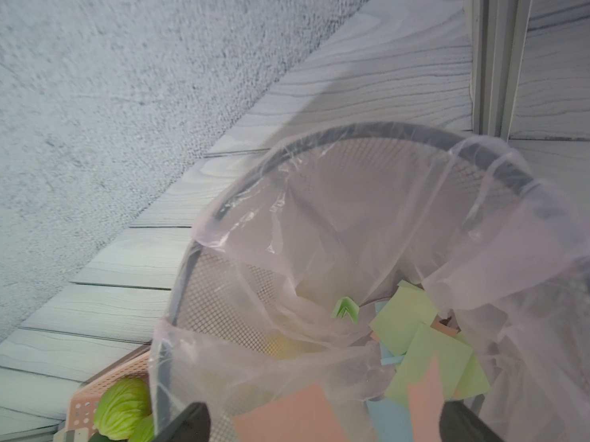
**Question:** How far ahead of your fingertips is the pink sticky note near [292, 436], counting only the way the gripper faces in centimeters?
**Answer:** 5.7 cm

**Question:** Is the green sticky note near [408, 310] left or right of the robot hand?
**Answer:** Right

**Question:** gripper pushed 20 cm where it points... still short of the green sticky note near [408, 310]? Yes or no?
**Answer:** No

